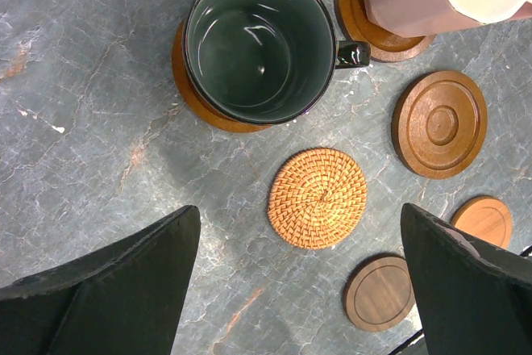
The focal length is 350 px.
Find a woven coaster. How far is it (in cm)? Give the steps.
Pixel: (317, 197)
Edge pixels: (302, 247), (334, 150)
Span in pixels = √((334 - 302)² + (247 - 150)²) = 102 px
True span ≈ 9.7 cm
Distance = focal length × true span / span in pixels = 350 × 9.7 / 102 = 33.3 cm
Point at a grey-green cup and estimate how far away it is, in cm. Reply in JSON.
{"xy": [263, 50], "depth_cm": 28.3}
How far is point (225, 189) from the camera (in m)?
0.307
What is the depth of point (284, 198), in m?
0.321
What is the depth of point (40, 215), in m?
0.268
